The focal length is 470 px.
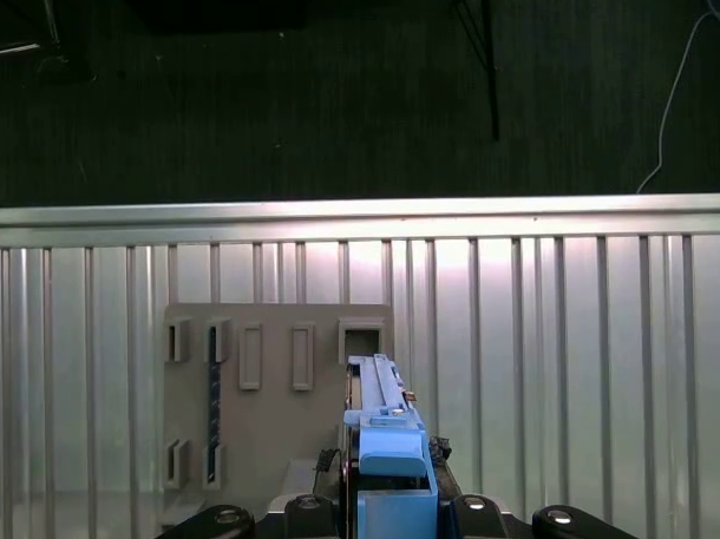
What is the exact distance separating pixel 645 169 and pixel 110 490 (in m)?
1.39

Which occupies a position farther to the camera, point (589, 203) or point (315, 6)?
point (315, 6)

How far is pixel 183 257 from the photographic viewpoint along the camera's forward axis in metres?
0.43

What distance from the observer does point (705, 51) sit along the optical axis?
1271 mm

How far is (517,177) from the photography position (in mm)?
1250

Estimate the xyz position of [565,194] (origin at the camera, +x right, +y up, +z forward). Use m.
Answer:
(0.551, 0.202, 1.254)

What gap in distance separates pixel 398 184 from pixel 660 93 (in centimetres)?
75.1

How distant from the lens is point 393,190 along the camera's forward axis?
49.10 inches

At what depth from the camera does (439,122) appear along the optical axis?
1250mm

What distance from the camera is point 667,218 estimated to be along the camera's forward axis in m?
0.43

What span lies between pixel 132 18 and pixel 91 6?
0.388ft

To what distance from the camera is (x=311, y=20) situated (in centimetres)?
125.6

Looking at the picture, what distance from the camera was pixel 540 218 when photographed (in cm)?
43.2

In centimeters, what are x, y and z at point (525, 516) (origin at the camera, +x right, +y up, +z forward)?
(15.3, -22.7, 42.5)

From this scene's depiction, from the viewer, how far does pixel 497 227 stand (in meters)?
0.43

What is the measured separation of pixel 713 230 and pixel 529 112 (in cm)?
91.7

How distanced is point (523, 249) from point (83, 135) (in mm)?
1267

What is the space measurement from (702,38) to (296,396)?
150.1 centimetres

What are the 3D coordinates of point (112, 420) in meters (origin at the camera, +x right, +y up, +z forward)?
(-0.228, -0.140, 0.423)

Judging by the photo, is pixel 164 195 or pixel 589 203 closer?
pixel 589 203
